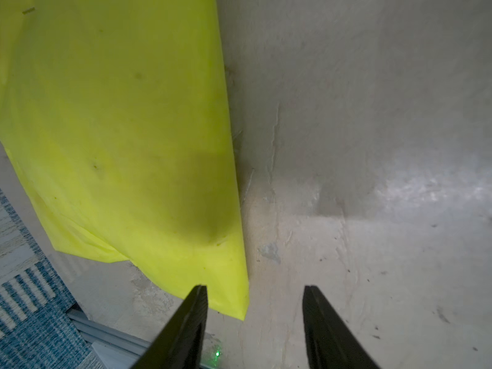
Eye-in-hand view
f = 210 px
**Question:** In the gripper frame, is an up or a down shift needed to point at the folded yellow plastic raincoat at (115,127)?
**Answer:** Up.

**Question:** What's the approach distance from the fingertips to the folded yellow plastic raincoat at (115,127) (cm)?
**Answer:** Approx. 4.0 centimeters.

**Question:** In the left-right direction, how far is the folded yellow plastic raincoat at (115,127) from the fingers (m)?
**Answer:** 0.072 meters left.

